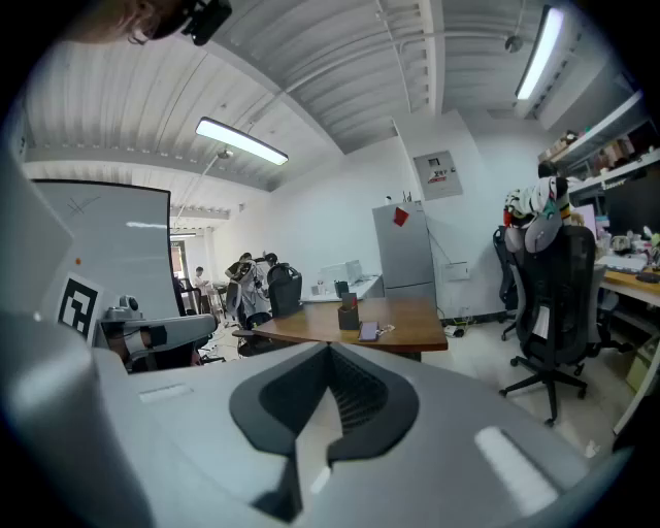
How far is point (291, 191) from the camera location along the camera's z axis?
2642mm

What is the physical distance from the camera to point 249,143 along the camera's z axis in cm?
131.6

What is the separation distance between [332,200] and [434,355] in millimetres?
2375

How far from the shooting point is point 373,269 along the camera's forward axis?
211.3 cm

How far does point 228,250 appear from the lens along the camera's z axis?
12.323 feet

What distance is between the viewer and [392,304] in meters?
0.903

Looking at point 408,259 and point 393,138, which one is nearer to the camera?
point 408,259

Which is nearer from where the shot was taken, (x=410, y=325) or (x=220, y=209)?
(x=410, y=325)

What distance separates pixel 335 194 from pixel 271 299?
188.3 cm

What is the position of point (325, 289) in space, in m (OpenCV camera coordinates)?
(-0.057, 0.226, 1.437)

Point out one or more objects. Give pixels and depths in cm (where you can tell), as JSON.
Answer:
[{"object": "black office chair", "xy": [553, 300]}, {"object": "brown box-shaped pen holder", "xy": [349, 314], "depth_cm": 68.4}]

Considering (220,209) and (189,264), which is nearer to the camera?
(220,209)

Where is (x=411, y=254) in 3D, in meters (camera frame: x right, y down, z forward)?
(0.799, -0.109, 1.441)

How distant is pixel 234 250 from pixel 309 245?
2371 millimetres

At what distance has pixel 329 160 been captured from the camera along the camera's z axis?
2254 millimetres

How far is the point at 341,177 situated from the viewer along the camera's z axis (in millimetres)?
2197

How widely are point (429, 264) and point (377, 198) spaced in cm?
113.6

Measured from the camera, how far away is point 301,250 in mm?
2630
